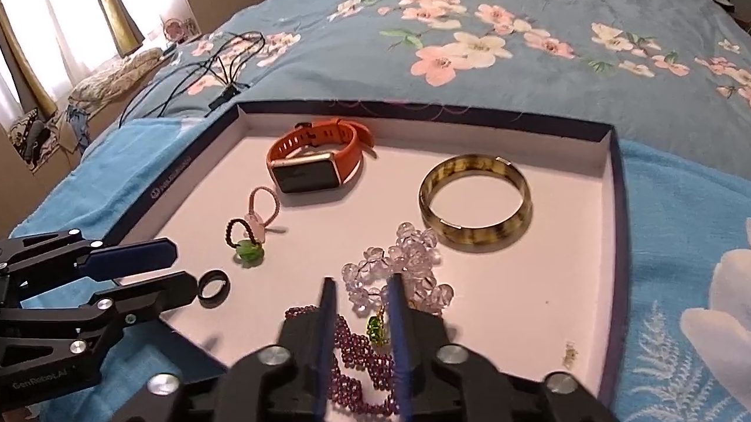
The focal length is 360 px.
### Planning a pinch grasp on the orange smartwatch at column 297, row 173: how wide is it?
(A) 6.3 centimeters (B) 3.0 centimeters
(A)

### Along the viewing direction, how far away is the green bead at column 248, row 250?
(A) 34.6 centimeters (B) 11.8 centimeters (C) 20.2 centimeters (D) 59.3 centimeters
(C)

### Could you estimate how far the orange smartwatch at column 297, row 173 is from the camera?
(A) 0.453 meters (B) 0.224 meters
(B)

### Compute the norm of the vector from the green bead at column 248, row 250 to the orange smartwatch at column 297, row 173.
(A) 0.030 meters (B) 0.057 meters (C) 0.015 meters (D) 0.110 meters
(B)

